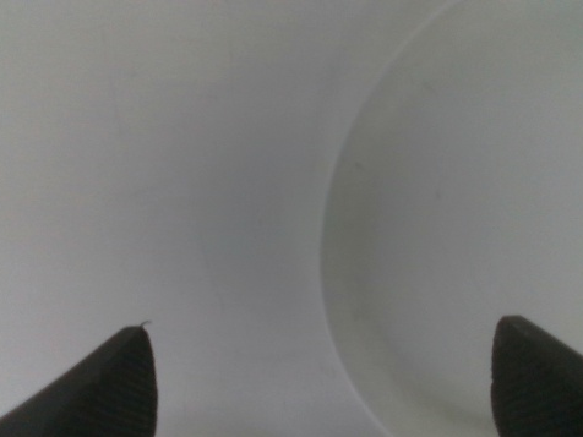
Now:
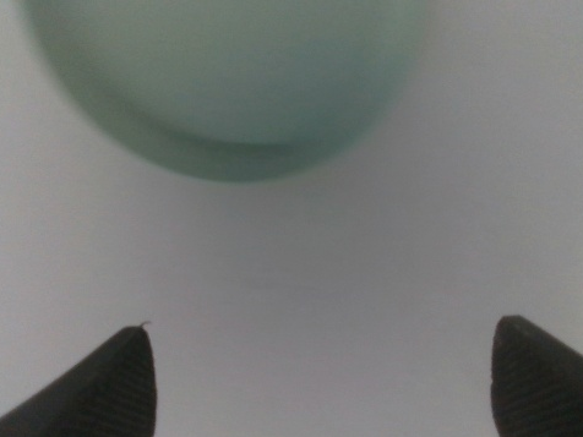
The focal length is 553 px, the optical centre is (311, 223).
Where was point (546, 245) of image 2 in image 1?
out of view
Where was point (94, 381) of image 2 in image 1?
on the gripper
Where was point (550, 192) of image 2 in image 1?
out of view
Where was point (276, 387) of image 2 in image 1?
out of view
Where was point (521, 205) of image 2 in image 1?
out of view
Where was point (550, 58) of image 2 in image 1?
out of view
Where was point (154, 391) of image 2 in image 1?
on the gripper
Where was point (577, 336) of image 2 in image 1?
out of view
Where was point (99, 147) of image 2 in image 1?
out of view
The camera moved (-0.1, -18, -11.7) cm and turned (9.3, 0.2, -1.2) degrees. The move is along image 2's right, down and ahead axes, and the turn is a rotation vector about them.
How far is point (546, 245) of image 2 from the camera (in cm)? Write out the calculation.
In image 1: out of view, so can't triangulate
Depth by eye: about 30.3 cm
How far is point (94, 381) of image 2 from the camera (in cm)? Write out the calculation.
In image 1: it moves with the camera, so can't triangulate
Depth by eye: about 9.1 cm
